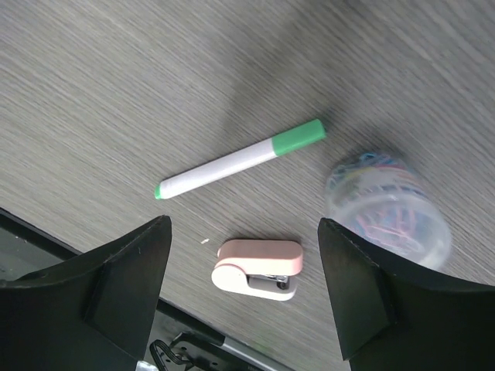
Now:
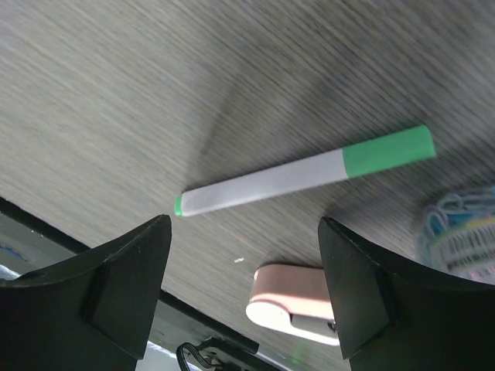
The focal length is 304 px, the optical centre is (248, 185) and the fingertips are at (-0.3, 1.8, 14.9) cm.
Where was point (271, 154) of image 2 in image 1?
[225, 145]
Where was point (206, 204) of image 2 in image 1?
[178, 189]
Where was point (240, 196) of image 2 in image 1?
[203, 179]
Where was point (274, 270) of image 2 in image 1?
[233, 244]
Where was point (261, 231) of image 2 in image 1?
[221, 210]
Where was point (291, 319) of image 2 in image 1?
[248, 281]
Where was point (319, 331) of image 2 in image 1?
[271, 290]
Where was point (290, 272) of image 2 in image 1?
[245, 244]
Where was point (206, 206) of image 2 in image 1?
[179, 190]
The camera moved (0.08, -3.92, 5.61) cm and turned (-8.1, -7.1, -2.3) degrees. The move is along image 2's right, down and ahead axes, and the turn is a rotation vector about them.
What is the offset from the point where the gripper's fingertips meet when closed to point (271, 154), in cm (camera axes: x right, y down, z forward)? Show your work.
Same point in image 1: (225, 145)
Lens distortion: small
With the camera's turn undone = (225, 145) rotated by (8.1, 7.1, 2.3) degrees = (265, 100)
Disparity in y = 100 − 154 = -54 px
Pixels from centre = 100 − 185 = -85 px
Depth = (focal length × move down − pixels from centre × move ahead) ÷ disparity = (304 × (-3.92) − (-85) × 5.61) ÷ (-54) = (-1191.68 − (-476.85)) ÷ (-54) = -714.83 ÷ (-54) = 13.2 cm
Right of the camera = (x − centre x) × depth ÷ focal length = (271 − 248) × 13.2 ÷ 304 = 1.0 cm
Down from the camera = (y − centre y) × depth ÷ focal length = (154 − 185) × 13.2 ÷ 304 = -1.3 cm
From the fingertips = (right, down, depth) − fingertips = (1.0, -1.3, 13.2) − (-0.3, 1.8, 14.9) = (1.3, -3.1, -1.7) cm
Between the fingers? no
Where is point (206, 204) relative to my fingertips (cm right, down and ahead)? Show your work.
Same point in image 1: (178, 189)
Lens distortion: small
With the camera's turn undone = (178, 189) rotated by (8.1, 7.1, 2.3) degrees = (217, 144)
Disparity in y = 144 − 204 = -60 px
Pixels from centre = 144 − 185 = -41 px
Depth = (focal length × move down − pixels from centre × move ahead) ÷ disparity = (304 × (-3.92) − (-41) × 5.61) ÷ (-60) = (-1191.68 − (-230.01)) ÷ (-60) = -961.67 ÷ (-60) = 16.0 cm
Right of the camera = (x − centre x) × depth ÷ focal length = (206 − 248) × 16.0 ÷ 304 = -2.2 cm
Down from the camera = (y − centre y) × depth ÷ focal length = (204 − 185) × 16.0 ÷ 304 = 1.0 cm
From the fingertips = (right, down, depth) − fingertips = (-2.2, 1.0, 16.0) − (-0.3, 1.8, 14.9) = (-1.9, -0.8, 1.1) cm
Between the fingers? maybe
